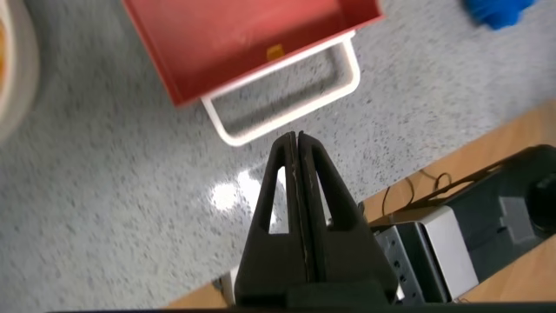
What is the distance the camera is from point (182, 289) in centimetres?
30.0

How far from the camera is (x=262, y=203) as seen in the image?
94mm

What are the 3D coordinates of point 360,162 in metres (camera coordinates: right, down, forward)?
(0.102, 0.008, 0.328)

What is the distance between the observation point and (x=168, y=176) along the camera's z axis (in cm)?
27.8

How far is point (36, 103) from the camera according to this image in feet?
0.79

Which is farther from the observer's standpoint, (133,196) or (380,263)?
(133,196)

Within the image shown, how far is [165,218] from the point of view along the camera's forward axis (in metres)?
0.28

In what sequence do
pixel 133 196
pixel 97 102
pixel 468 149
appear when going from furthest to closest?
pixel 468 149
pixel 133 196
pixel 97 102

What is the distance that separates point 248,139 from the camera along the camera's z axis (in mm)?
259

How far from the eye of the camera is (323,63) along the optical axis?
0.977ft

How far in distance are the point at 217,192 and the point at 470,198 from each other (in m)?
0.37

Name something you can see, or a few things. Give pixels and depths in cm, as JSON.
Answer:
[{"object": "handle", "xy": [287, 99], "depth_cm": 29.5}]

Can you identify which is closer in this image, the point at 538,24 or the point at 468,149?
the point at 538,24

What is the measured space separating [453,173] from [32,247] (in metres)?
1.51

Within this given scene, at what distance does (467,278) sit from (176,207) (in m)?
0.43

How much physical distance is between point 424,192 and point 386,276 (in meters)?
1.40

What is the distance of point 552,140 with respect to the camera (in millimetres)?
1427

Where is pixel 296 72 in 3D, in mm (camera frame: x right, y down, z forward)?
(25, -86, 293)
